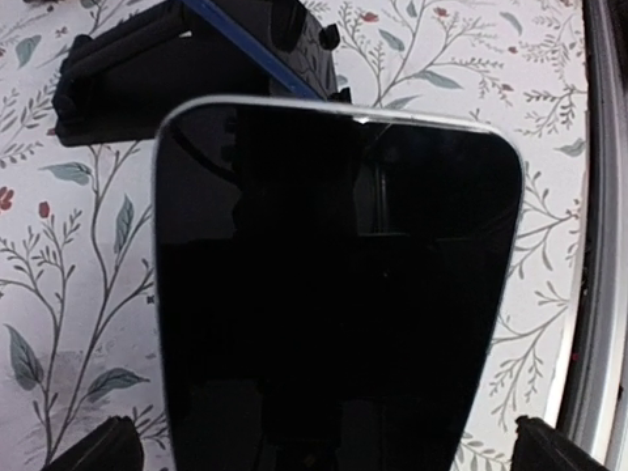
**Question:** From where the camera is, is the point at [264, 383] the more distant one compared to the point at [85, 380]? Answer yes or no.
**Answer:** no

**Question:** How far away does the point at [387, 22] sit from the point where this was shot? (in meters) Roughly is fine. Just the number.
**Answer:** 0.27

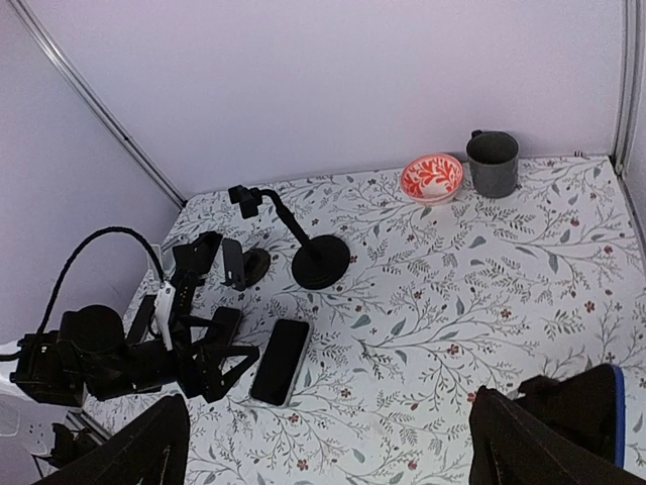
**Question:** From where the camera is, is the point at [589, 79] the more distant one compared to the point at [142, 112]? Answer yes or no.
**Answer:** no

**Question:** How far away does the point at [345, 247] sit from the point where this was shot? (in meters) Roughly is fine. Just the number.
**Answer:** 0.62

